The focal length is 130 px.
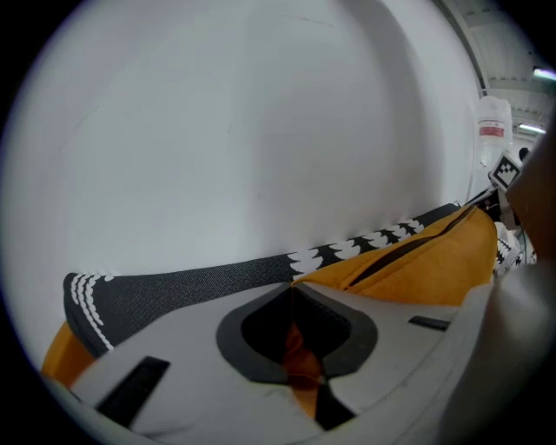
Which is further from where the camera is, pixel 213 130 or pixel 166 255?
pixel 166 255

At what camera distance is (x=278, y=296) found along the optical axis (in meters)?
0.09

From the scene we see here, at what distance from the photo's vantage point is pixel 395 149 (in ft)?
0.58

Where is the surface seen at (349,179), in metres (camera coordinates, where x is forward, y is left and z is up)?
(0.177, -0.097, 0.060)

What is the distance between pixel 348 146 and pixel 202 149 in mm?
189

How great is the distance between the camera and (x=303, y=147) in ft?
0.49

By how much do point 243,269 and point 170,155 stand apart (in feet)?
0.57

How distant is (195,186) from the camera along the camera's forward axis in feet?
0.45

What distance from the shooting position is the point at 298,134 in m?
0.14

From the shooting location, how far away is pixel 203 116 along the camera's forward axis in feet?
0.37

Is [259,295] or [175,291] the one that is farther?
[175,291]

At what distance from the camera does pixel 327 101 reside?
133mm

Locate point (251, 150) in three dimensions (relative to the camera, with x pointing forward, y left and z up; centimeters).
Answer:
(13.9, 3.7, 8.0)

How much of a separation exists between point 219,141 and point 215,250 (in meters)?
0.14

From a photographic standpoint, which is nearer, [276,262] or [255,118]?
[255,118]

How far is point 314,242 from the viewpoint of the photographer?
19.6 cm

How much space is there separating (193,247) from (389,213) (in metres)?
0.34

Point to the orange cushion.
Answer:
(417, 260)
